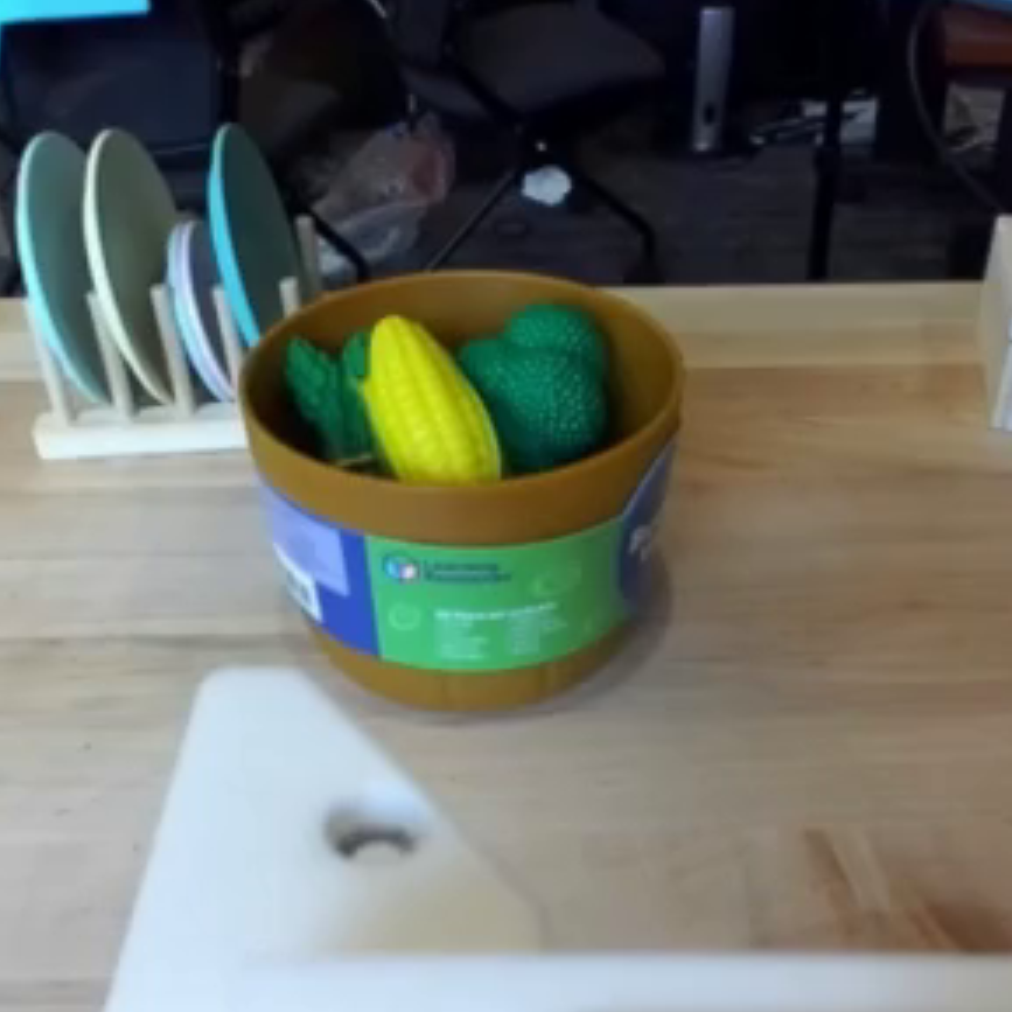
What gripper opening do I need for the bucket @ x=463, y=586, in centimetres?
11.8 cm
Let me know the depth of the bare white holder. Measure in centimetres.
53.8 cm
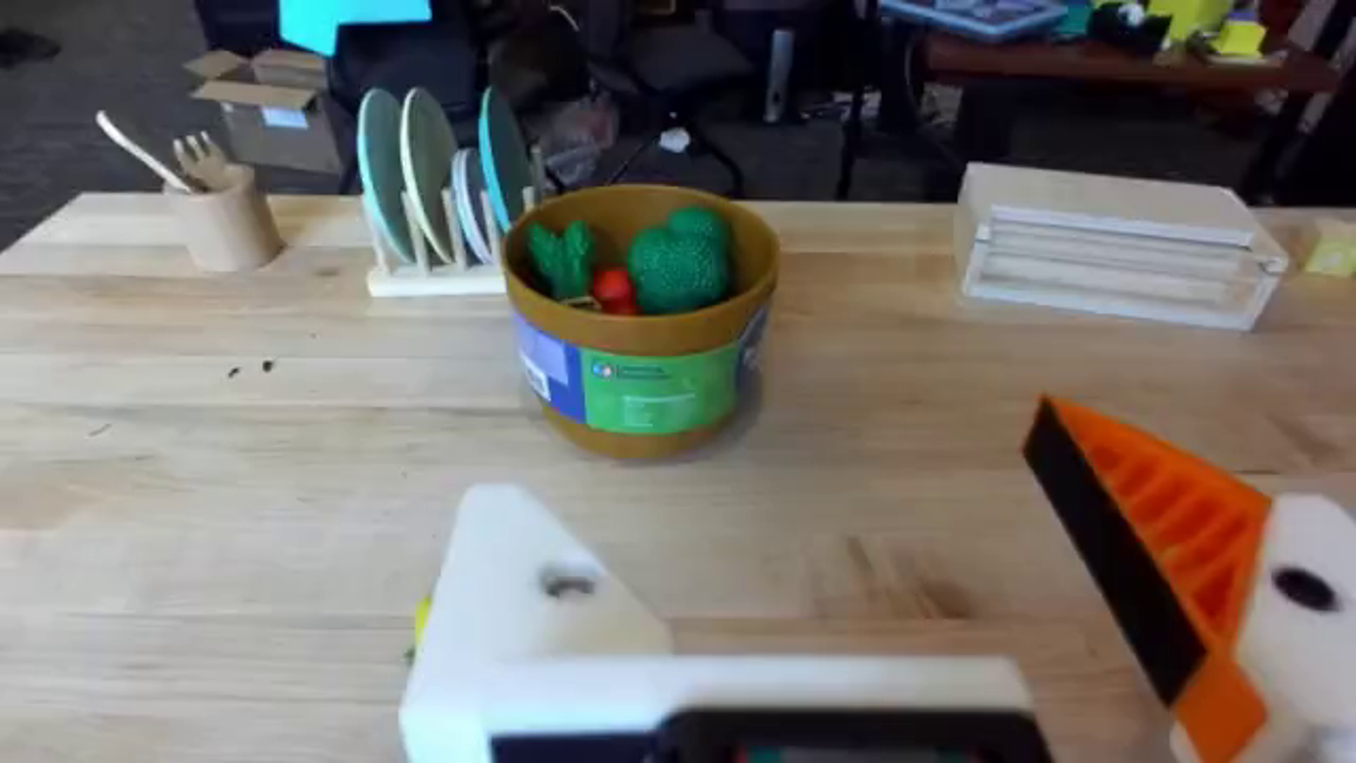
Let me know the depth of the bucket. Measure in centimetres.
35.7 cm
